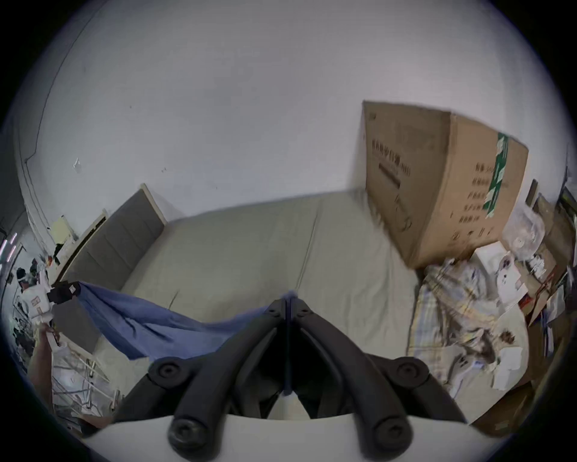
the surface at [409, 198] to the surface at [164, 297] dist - 41.0 inches
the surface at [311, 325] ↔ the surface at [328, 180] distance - 37.7 inches
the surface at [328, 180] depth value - 37.2 inches
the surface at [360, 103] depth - 25.5 inches
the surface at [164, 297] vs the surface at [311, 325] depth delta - 20.3 inches
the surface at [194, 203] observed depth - 42.5 inches
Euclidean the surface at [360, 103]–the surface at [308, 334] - 37.9 inches
